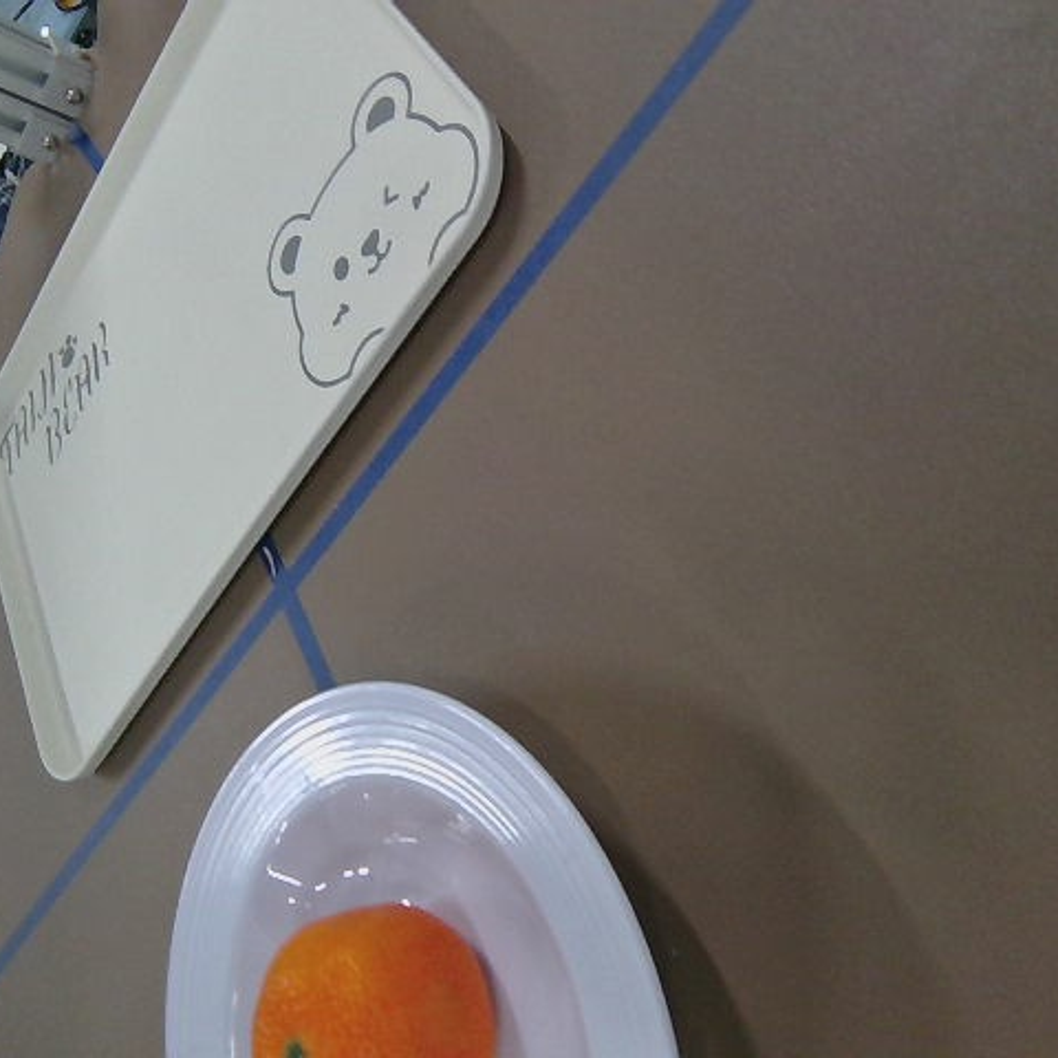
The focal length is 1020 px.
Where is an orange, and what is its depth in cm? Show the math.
Position in the image: (369, 981)
Opposite edges: (265, 980), (486, 980)
Size in the image = 486 − 265 = 221 px
Physical size ≈ 6.3 cm
Distance from the camera = focal length × physical size ÷ size in the image = 1020 × 6.3 ÷ 221 = 29.1 cm
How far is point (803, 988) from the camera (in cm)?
24.8
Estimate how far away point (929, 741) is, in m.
0.236
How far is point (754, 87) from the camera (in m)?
0.290
